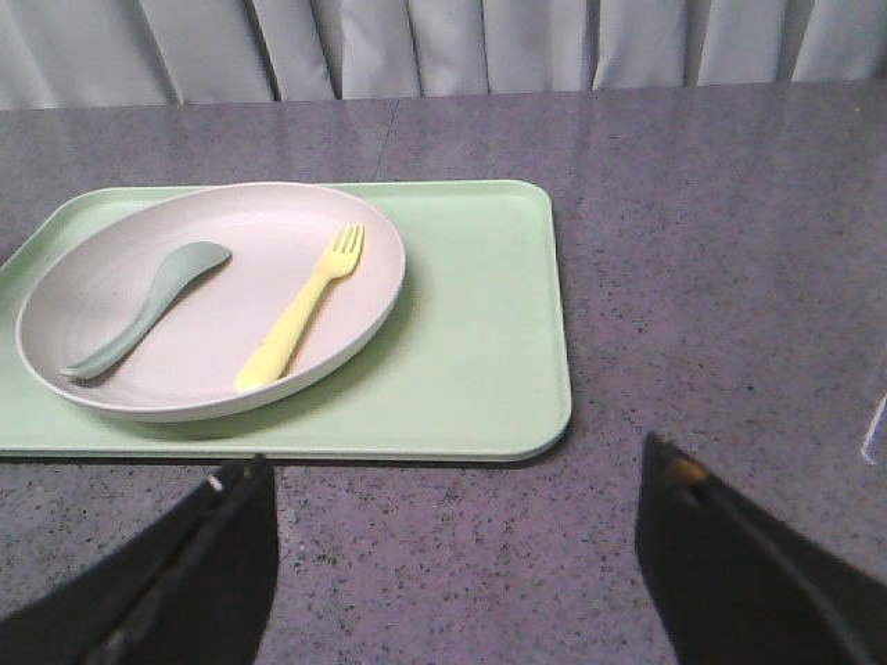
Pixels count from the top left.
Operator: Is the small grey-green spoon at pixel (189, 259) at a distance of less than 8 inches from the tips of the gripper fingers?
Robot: No.
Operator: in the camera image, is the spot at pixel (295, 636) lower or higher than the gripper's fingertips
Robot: Lower.
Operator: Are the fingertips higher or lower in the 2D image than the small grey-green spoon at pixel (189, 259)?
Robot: Lower.
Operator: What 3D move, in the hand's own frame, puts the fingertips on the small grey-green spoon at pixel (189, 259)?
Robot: 6.6 inches to the left, 2.0 inches down, 13.1 inches forward.
